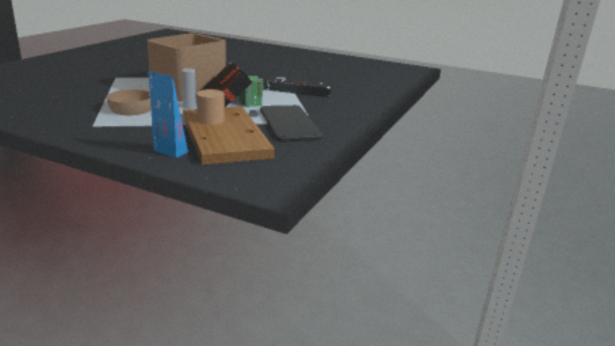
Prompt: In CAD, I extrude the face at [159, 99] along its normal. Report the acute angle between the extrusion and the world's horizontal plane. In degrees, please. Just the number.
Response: 0

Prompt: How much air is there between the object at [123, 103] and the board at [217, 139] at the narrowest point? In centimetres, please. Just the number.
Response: 6.4

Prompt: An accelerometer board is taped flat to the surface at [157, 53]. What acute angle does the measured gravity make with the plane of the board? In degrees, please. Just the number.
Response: 0

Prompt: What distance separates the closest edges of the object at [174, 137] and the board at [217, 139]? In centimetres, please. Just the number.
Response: 1.3

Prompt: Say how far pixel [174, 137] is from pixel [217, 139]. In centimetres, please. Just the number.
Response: 6.9

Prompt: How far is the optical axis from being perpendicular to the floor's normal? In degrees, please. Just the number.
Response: 25

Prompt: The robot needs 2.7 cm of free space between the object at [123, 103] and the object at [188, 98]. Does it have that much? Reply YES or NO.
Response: YES

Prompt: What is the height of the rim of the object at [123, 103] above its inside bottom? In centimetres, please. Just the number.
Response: 1.9

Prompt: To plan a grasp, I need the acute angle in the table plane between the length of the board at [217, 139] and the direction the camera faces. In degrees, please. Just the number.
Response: 22

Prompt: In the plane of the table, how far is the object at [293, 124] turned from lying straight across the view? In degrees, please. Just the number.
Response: 75

